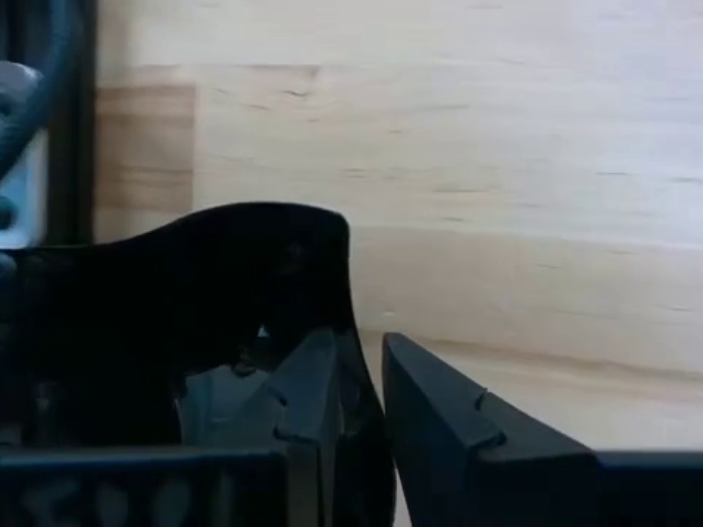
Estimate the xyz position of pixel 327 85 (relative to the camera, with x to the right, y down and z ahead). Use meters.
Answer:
(-0.007, -0.049, 0.131)

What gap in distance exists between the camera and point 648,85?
0.391 ft

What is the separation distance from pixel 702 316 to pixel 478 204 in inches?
2.39

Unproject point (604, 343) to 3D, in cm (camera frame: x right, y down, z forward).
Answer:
(6.5, 2.1, 12.6)

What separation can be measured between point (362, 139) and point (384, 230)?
0.025m

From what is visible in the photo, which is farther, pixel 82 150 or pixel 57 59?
pixel 82 150

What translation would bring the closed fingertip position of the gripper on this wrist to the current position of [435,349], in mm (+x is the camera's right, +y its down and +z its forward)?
(20, 4, 23)

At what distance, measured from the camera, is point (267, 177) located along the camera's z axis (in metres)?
0.135

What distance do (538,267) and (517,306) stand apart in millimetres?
12

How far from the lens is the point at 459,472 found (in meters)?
0.063

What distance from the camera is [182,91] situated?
13.7 cm

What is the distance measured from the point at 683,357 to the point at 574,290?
1.20 inches

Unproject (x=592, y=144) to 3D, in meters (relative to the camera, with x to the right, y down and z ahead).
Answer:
(0.060, -0.030, 0.122)

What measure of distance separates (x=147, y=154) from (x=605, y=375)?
143 mm

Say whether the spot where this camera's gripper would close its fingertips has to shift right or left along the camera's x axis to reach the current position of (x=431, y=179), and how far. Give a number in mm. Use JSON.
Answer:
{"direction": "right", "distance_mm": 19}

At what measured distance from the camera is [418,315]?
13.2 centimetres

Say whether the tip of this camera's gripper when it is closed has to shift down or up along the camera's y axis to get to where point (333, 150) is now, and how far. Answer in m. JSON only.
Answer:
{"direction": "up", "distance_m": 0.051}

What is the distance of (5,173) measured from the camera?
0.099 metres

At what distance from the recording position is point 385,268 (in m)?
0.133

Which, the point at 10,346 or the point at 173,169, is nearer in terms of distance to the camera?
the point at 10,346

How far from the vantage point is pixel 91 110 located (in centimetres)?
13.9

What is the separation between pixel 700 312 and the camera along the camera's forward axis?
0.122m

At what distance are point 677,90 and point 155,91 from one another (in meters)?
0.138

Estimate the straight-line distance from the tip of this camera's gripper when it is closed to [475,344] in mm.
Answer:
37
